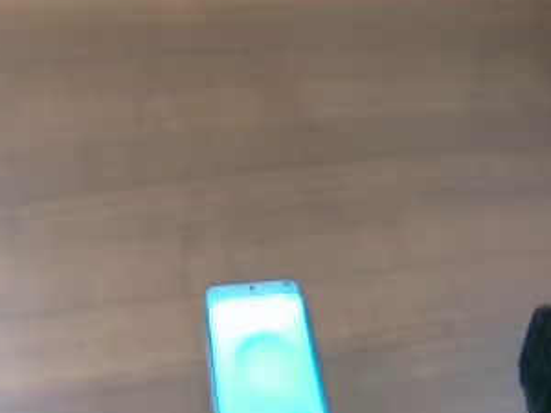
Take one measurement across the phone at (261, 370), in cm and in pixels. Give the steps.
Actual size ≈ 7.0 cm
Edges: (212, 374), (318, 366)
Size in pixels = sqrt((318 - 212)^2 + (374 - 366)^2) = 106 px
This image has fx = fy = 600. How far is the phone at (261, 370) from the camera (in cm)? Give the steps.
Depth = focal length * actual size / size in pixels = 600 * 7.0 / 106 = 39.6 cm
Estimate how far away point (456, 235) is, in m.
0.478
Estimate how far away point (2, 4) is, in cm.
57.7
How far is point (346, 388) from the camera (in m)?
0.394
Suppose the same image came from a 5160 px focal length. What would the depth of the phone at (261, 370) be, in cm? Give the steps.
Depth = focal length * actual size / size in pixels = 5160 * 7.0 / 106 = 340.8 cm
